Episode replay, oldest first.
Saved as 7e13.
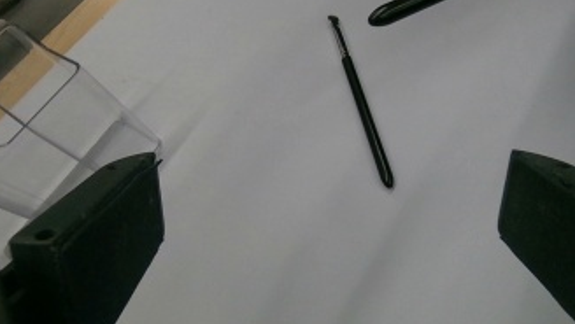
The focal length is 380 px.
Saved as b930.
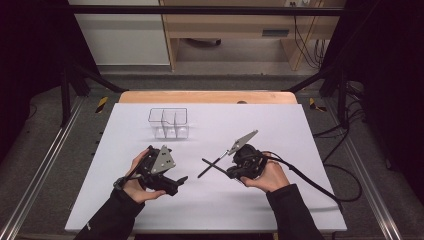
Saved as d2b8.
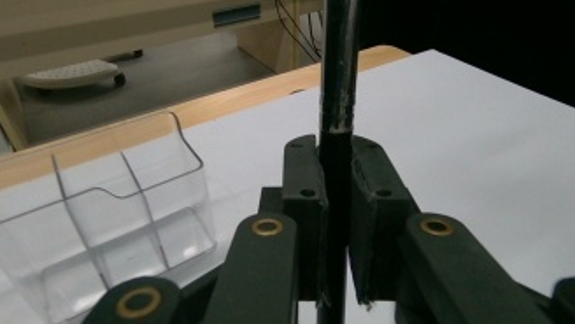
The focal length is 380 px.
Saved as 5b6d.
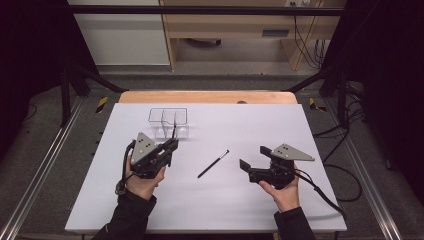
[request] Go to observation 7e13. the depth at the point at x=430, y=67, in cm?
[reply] 24.8 centimeters
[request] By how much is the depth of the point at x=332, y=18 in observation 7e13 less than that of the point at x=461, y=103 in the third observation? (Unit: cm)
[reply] 20.3 centimeters
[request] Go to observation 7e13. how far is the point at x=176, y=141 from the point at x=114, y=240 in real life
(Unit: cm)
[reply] 21.5 centimeters
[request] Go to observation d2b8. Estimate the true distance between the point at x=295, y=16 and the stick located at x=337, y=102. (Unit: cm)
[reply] 175.1 centimeters
